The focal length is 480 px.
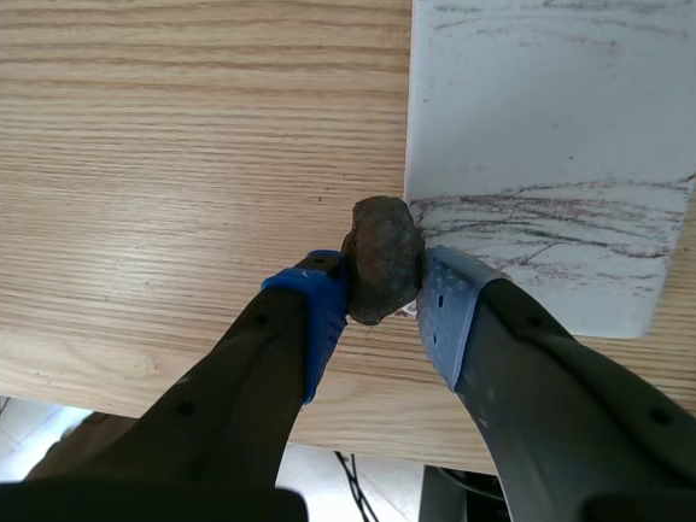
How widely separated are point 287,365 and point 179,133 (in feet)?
0.233

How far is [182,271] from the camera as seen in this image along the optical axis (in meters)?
0.147

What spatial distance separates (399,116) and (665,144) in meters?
0.056

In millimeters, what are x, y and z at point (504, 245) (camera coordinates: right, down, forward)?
(36, -4, 111)

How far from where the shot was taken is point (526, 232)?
108 mm

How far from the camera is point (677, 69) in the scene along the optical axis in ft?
0.295

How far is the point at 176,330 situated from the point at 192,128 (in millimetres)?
68

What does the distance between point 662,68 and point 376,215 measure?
0.067m

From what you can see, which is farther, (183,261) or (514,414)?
(183,261)

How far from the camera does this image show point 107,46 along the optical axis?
12.2cm

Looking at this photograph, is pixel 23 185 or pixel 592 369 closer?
pixel 592 369

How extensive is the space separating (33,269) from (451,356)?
5.53 inches

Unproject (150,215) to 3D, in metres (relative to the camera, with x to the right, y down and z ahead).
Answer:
(-0.059, -0.014, 0.140)

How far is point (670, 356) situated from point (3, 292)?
21.4 cm

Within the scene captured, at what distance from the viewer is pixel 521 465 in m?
0.097

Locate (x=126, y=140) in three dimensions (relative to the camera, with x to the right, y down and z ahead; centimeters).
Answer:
(-6.2, -3.4, 13.2)

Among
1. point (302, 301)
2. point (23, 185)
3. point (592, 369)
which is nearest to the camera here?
point (592, 369)

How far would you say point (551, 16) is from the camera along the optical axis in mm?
90

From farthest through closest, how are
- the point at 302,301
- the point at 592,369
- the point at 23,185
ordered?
the point at 23,185
the point at 302,301
the point at 592,369

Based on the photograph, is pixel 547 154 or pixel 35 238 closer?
pixel 547 154

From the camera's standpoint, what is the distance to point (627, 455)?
0.228 ft

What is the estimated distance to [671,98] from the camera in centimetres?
9.2

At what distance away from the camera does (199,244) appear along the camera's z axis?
14.1cm
